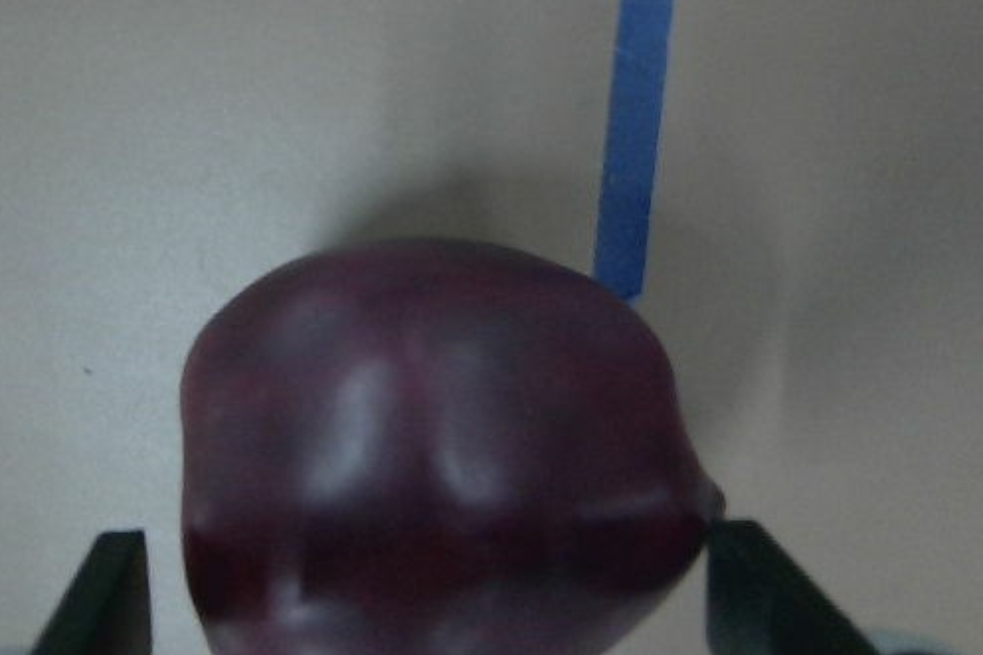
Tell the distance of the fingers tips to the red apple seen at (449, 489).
1.3 inches.
